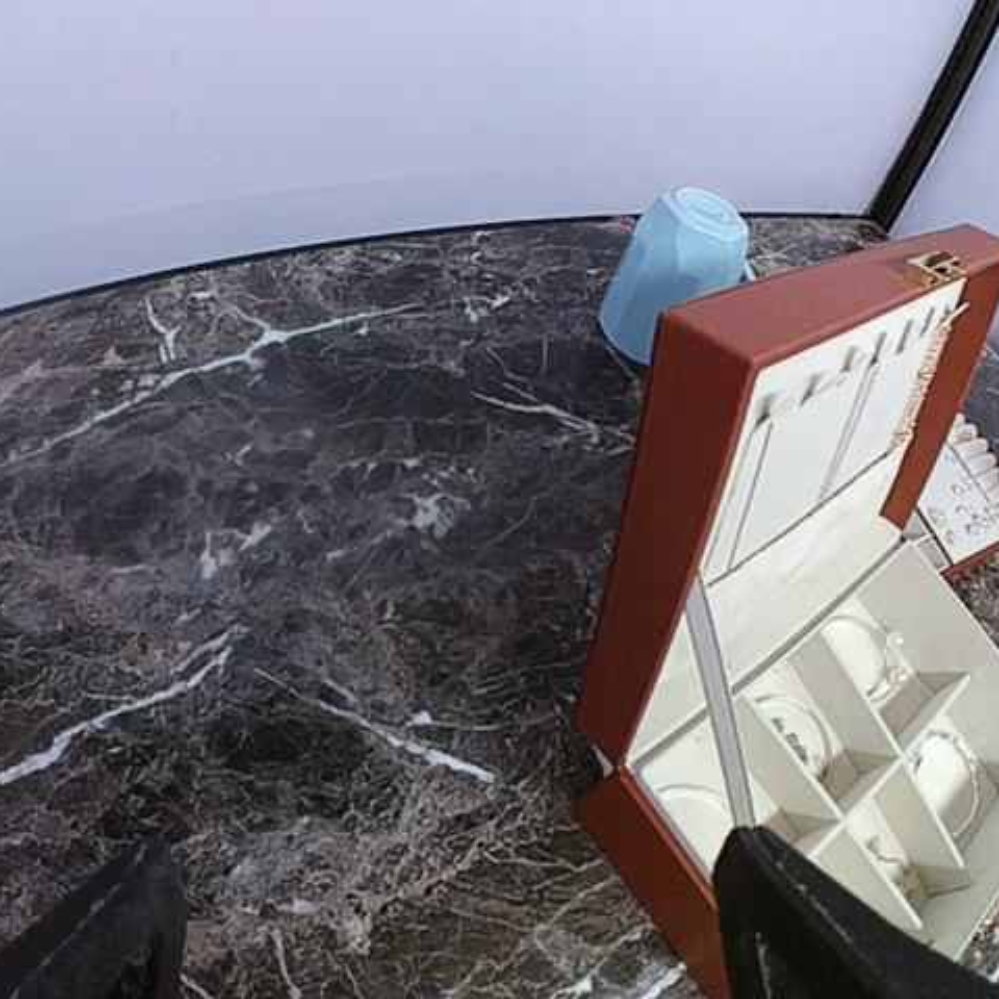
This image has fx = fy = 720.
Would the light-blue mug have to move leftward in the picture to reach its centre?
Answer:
yes
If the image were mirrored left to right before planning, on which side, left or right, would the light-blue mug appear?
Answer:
left
